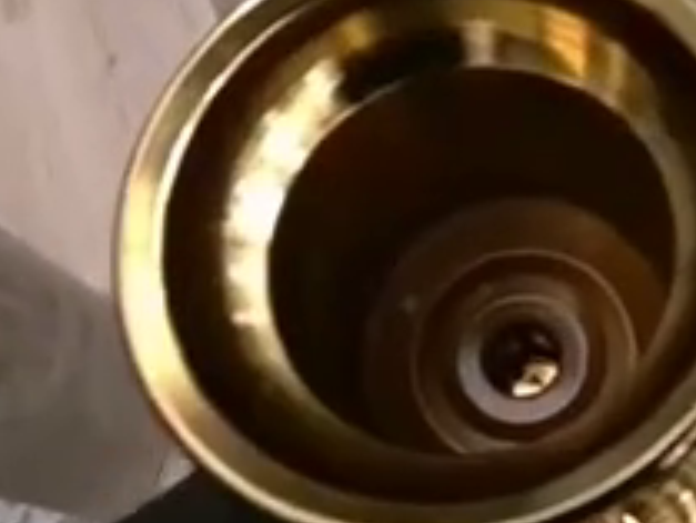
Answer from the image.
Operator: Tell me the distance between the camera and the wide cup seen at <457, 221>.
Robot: I'd estimate 9.2 cm.
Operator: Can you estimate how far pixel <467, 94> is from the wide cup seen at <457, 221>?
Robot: 1.4 cm
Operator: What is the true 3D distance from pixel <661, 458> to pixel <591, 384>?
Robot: That's roughly 3.0 cm.
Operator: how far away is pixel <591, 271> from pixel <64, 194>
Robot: The distance is about 22.5 cm.
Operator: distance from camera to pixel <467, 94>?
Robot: Maybe 8.1 cm.
